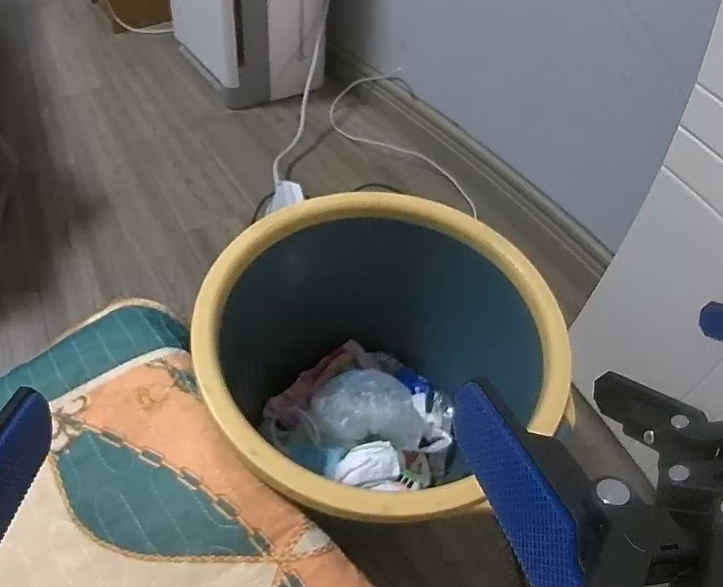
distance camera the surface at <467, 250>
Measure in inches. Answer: approx. 16in
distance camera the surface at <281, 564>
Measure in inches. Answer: approx. 10in
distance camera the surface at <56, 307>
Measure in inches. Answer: approx. 24in
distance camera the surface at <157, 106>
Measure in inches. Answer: approx. 38in
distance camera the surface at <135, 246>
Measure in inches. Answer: approx. 28in
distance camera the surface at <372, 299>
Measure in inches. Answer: approx. 19in
